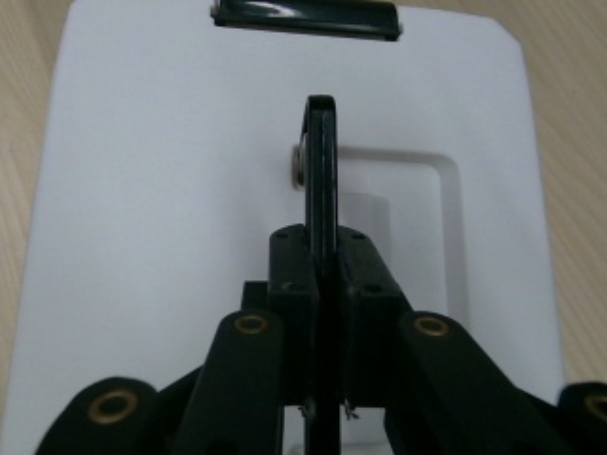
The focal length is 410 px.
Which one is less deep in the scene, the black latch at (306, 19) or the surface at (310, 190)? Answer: The surface at (310, 190)
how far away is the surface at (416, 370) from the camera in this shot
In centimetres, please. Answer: 6.3cm
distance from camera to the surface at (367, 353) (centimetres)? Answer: 7.6cm
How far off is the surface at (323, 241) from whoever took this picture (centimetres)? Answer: 9.4cm
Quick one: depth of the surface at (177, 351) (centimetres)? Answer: 10.7cm
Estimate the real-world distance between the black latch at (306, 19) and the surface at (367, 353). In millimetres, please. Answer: 117mm
